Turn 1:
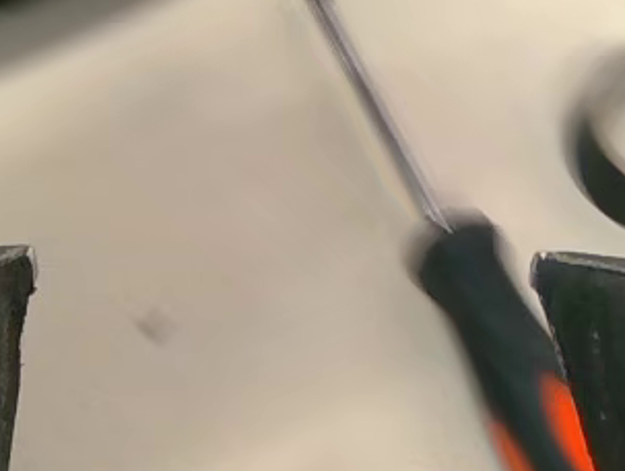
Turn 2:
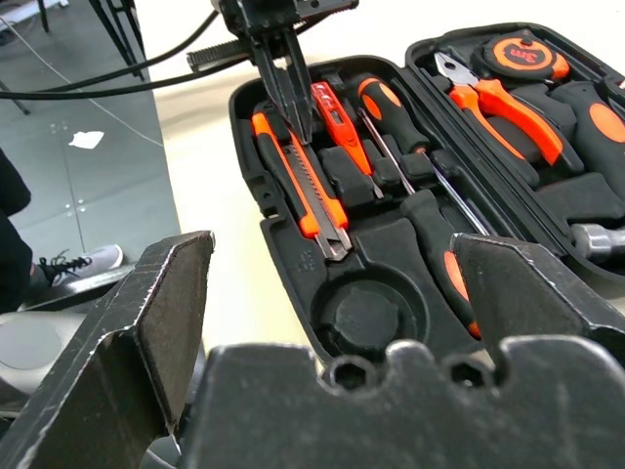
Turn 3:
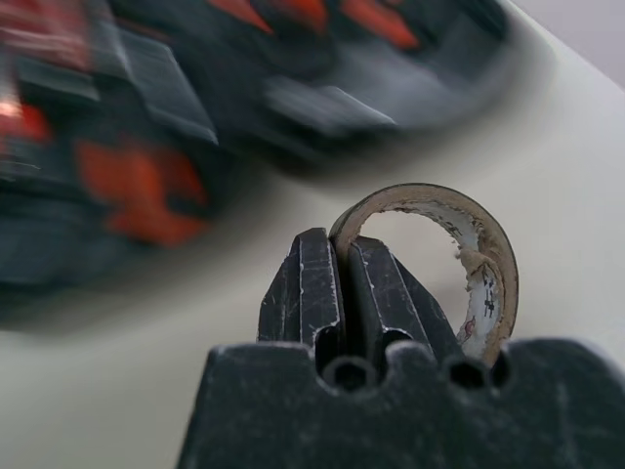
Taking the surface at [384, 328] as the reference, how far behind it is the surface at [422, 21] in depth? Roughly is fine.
15 centimetres.
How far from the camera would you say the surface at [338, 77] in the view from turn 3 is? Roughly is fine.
20 centimetres.
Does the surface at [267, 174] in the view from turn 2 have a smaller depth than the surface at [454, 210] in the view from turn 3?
No.
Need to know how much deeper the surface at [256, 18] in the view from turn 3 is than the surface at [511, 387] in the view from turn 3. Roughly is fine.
16 centimetres.
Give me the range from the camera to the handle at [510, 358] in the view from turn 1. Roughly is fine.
19 centimetres.
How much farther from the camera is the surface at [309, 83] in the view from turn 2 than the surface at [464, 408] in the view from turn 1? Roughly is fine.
6 centimetres.
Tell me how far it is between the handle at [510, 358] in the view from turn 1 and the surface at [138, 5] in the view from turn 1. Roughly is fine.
14 centimetres.
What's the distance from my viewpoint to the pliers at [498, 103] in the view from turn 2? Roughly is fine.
27 centimetres.
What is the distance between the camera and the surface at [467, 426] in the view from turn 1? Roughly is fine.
20 centimetres.
